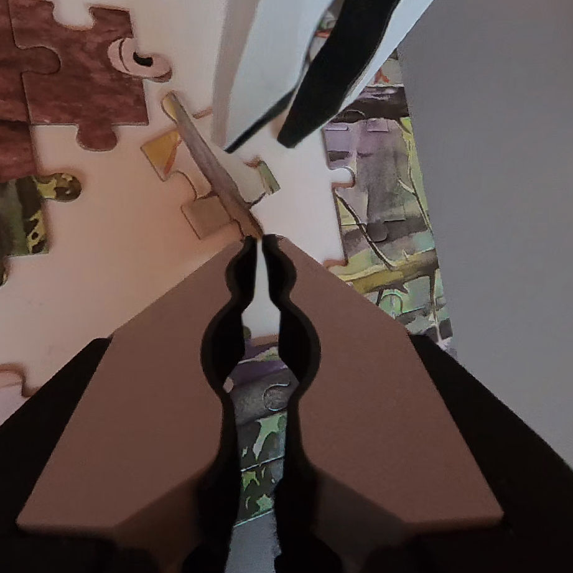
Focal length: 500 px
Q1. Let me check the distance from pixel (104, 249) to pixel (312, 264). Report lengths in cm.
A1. about 5.7 cm

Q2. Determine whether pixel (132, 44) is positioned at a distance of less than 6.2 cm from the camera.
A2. no

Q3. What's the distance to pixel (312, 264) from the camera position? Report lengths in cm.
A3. about 12.0 cm

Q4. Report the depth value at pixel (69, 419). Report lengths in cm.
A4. about 7.8 cm

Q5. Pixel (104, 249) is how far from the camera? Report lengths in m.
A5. about 0.133 m

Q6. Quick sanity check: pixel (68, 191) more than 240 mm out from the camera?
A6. no

